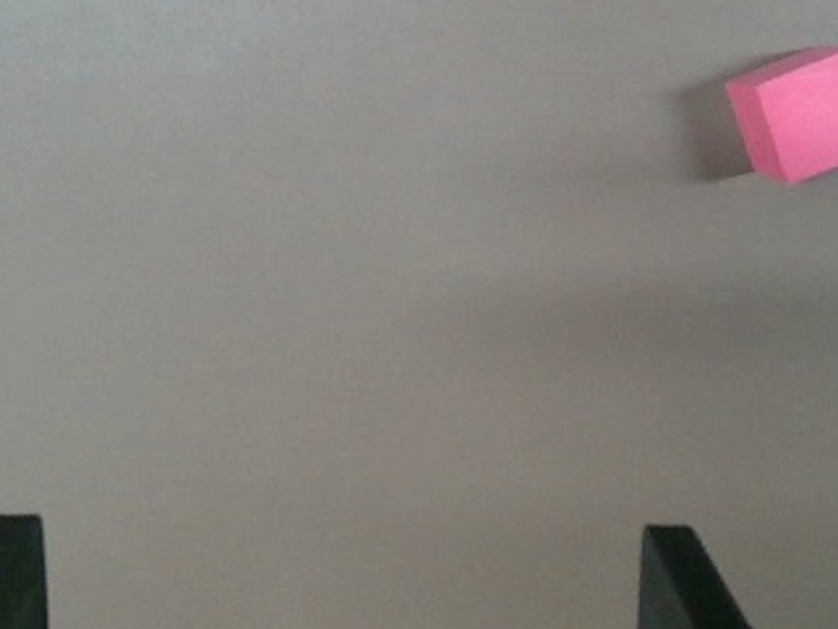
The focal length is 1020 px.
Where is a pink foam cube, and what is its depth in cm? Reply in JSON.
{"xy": [807, 116], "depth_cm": 55.7}
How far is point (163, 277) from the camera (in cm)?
64.1
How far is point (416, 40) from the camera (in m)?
0.616
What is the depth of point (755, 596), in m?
0.661
